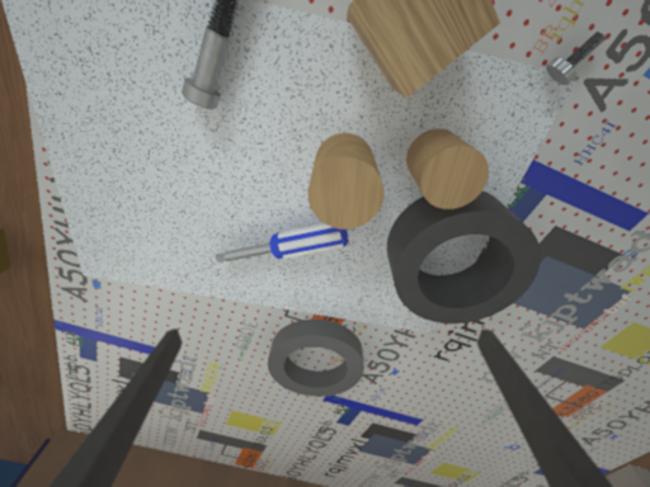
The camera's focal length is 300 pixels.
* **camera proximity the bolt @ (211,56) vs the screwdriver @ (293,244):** The bolt
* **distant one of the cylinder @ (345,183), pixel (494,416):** Pixel (494,416)
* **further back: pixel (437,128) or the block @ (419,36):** Pixel (437,128)
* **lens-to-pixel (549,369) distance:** 0.382 meters
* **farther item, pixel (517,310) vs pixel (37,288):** Pixel (37,288)
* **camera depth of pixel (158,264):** 0.318 meters
